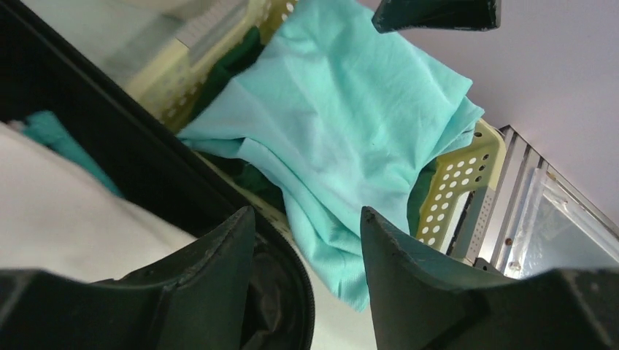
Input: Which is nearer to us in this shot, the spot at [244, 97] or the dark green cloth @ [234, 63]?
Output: The spot at [244, 97].
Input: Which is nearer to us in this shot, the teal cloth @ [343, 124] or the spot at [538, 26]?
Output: The teal cloth @ [343, 124].
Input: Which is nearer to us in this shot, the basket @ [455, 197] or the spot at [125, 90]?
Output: The spot at [125, 90].
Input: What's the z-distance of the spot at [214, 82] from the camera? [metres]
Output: About 0.279 m.
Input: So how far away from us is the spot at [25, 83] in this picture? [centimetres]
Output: About 19.2 cm.
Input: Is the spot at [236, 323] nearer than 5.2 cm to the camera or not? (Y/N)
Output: N.
